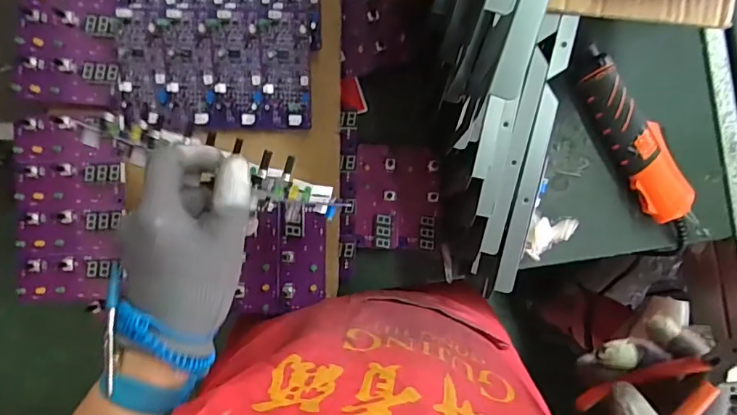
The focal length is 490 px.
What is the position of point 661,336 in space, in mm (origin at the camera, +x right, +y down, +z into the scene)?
(183, 81, 304)

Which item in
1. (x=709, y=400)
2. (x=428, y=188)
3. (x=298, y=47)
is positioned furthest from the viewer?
(x=428, y=188)

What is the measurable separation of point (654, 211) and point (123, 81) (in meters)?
0.56

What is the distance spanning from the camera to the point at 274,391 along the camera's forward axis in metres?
0.28

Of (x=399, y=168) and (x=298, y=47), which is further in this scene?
(x=399, y=168)

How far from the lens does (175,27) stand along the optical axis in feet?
1.57

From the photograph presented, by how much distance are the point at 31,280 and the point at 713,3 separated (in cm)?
67.2

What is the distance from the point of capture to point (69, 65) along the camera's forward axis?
1.652 feet

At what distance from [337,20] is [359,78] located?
0.227ft

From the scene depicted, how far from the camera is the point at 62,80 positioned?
0.51m

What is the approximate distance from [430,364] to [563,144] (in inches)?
13.37

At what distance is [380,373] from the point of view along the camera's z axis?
30.4 cm

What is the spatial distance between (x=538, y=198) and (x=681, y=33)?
0.855ft

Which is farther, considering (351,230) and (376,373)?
(351,230)

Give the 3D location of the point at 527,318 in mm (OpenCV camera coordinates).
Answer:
(394, 276, 1208)

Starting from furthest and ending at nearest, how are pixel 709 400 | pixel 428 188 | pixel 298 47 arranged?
pixel 428 188 → pixel 298 47 → pixel 709 400

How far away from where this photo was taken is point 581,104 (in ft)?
1.77

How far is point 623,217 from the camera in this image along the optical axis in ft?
1.81

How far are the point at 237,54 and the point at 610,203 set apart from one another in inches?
16.90

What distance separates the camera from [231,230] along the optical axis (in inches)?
11.80

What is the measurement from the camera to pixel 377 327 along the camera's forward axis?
1.214 feet

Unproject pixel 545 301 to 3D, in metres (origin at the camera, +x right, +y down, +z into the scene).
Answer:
(0.425, 0.227, 1.171)

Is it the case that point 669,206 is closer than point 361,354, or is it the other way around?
point 361,354
